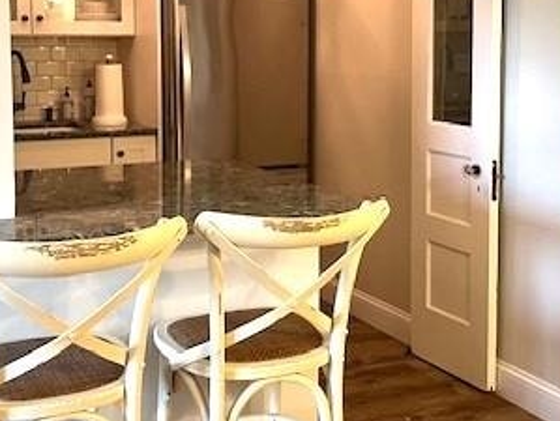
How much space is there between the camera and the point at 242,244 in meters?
1.98

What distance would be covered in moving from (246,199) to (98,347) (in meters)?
0.70

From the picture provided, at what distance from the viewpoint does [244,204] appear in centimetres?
239

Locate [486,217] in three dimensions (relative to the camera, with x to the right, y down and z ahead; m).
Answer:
(0.78, 0.02, 3.38)

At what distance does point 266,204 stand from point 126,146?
2.16 metres

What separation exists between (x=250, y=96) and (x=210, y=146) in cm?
33

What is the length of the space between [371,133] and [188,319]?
208cm

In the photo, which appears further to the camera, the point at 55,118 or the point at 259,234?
the point at 55,118

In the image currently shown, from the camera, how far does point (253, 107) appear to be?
176 inches

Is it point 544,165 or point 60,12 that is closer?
point 544,165

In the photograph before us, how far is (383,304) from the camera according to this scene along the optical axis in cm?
432

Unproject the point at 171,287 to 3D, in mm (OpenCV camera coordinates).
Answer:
(-307, 214, 2513)

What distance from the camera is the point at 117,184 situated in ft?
9.12

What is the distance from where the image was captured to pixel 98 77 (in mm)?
4557

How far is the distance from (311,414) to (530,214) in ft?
3.72

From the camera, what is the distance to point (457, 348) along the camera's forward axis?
12.0 ft

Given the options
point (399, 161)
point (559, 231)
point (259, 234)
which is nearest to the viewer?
point (259, 234)

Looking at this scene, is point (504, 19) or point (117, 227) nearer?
point (117, 227)

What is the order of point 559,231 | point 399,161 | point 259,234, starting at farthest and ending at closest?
point 399,161 → point 559,231 → point 259,234

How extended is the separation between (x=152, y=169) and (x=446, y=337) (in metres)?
1.47

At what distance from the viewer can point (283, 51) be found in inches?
177

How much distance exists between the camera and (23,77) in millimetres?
4536

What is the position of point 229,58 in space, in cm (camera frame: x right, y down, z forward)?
(-25, -76, 434)
